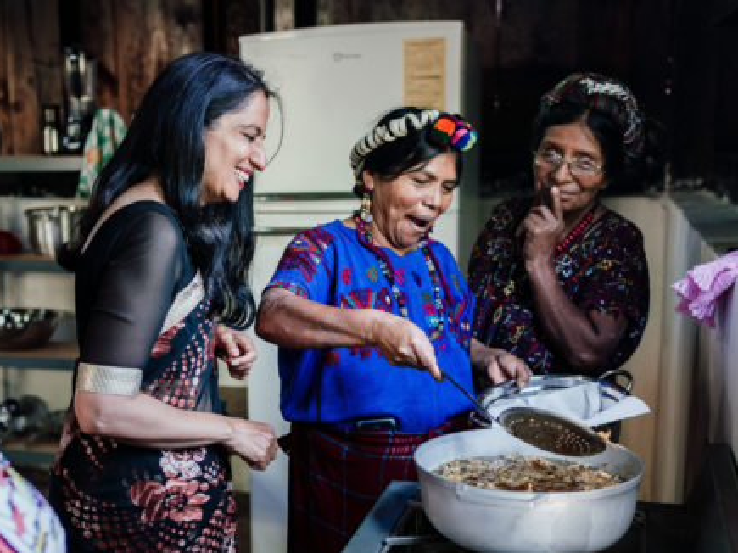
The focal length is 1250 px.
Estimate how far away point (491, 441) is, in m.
2.171
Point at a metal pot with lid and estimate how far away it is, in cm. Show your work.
Location: (559, 385)
Edges: (479, 399), (633, 384)
Apparent span = sqrt((633 - 479)**2 + (399 - 384)**2) = 155 px
Physical span ~ 29.7 cm
Distance from the camera = focal length * physical span / apparent span = 1250 * 29.7 / 155 = 239.5 cm
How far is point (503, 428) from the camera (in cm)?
216.5
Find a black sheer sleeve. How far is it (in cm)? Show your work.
Location: (129, 285)
Edges: (104, 365), (153, 202)
Apparent span = sqrt((153 - 104)**2 + (365 - 202)**2) = 170 px
Physical span ~ 28.9 cm
Distance from the camera = focal length * physical span / apparent span = 1250 * 28.9 / 170 = 212.5 cm
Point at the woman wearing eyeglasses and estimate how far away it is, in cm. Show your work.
Location: (567, 240)
Edges: (547, 372), (594, 73)
Apparent span = sqrt((594 - 547)**2 + (372 - 73)**2) = 303 px
Physical span ~ 68.8 cm
Distance from the camera = focal length * physical span / apparent span = 1250 * 68.8 / 303 = 283.8 cm
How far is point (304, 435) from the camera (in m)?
2.765
